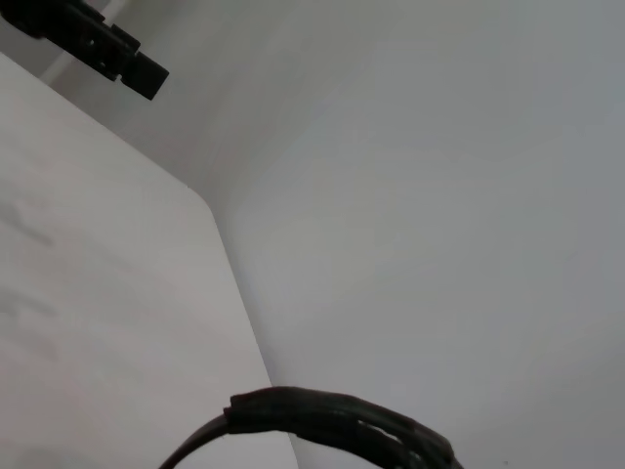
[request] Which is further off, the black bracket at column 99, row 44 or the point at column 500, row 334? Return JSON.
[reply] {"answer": "point at column 500, row 334"}
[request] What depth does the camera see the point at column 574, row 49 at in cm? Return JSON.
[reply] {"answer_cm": 53.4}
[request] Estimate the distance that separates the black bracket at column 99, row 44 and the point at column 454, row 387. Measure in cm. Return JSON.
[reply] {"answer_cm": 35.4}
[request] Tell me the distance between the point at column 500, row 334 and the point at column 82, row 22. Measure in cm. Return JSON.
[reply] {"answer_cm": 36.1}
